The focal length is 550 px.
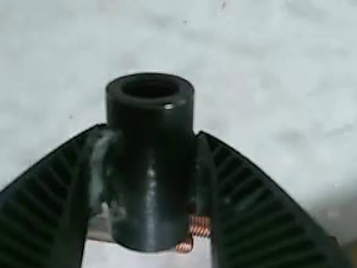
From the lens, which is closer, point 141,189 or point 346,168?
point 141,189

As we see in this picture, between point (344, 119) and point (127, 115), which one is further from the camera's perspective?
point (344, 119)

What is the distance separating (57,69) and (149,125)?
12.0 centimetres

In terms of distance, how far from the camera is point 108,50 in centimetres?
23.2

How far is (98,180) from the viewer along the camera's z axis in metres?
0.13

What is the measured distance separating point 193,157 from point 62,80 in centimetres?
11.6

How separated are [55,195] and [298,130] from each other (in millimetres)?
166

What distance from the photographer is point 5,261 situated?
0.10m

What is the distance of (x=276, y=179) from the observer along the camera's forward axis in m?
0.27

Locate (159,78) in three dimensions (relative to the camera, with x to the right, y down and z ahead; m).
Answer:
(-0.005, -0.014, 0.137)

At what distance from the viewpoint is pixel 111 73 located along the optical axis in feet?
0.77

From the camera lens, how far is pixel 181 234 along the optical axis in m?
0.14

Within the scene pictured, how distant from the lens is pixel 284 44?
245mm

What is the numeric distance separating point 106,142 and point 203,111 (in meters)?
0.12

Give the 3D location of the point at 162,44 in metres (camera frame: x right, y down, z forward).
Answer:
(-0.007, -0.038, 0.235)

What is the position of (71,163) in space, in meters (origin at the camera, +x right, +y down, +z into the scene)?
(-0.024, 0.007, 0.125)

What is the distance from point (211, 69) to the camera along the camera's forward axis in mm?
243

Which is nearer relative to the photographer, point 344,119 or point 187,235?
point 187,235

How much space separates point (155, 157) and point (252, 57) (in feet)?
0.43

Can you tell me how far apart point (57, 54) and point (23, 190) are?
126 millimetres

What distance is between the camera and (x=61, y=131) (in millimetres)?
239
